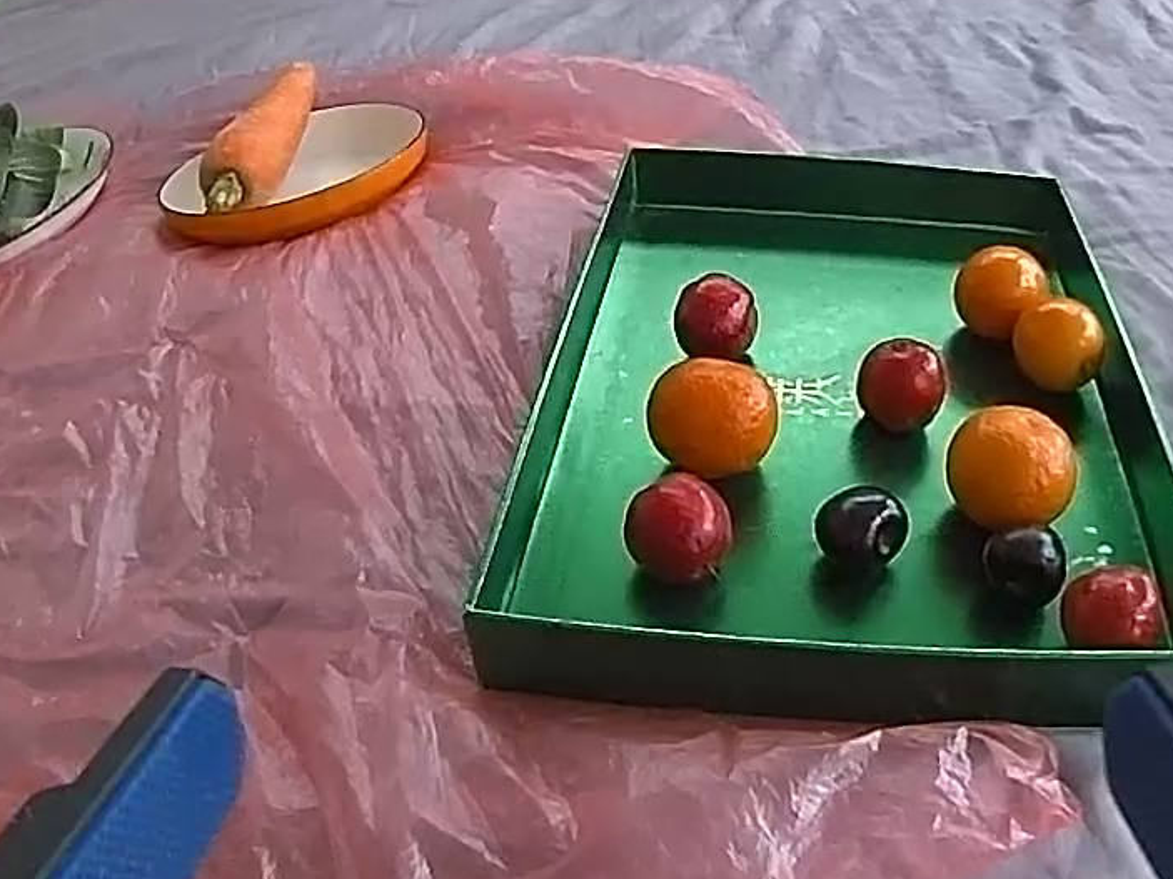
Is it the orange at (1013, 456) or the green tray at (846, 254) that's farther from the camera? green tray
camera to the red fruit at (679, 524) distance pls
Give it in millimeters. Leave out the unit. 310
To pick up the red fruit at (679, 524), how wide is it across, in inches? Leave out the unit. 1.3
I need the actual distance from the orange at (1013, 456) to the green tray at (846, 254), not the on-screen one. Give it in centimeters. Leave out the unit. 18.6
